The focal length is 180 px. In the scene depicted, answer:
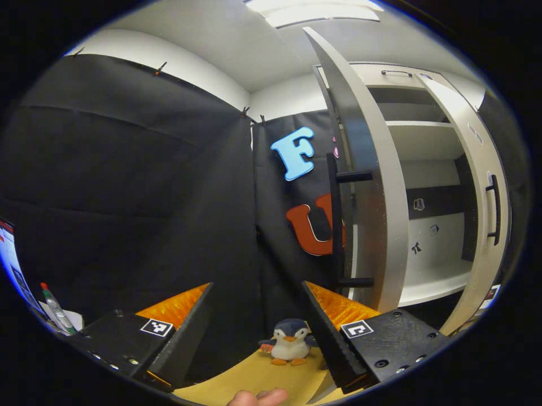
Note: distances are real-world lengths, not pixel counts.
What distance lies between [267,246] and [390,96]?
86.8cm

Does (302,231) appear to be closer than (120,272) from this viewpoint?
No

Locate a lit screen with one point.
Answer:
[8, 254]

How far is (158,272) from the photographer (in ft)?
1.387

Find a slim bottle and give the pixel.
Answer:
(53,307)

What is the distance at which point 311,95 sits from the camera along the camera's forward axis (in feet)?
3.592

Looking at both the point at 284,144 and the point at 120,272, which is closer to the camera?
the point at 120,272

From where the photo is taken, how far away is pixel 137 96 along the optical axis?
34.9cm

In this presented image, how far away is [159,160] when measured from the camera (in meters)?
0.462

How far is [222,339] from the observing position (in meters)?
0.540

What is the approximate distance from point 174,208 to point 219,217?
199 millimetres

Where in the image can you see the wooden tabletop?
(245, 375)

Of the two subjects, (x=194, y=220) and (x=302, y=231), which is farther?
(x=302, y=231)

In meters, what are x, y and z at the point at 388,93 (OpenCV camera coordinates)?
(0.335, -0.355, 0.338)

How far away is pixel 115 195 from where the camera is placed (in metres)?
0.340

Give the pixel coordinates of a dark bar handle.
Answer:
(336, 225)

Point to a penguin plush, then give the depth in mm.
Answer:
(290,341), 381 mm

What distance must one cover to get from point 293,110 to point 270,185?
707 millimetres

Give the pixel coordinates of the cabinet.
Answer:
(426, 141)

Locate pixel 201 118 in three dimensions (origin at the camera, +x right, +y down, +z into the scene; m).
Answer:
(-0.268, -0.377, 0.609)

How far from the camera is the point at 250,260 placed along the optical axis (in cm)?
80.7

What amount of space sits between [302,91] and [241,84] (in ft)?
1.747

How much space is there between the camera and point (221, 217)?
2.225 ft
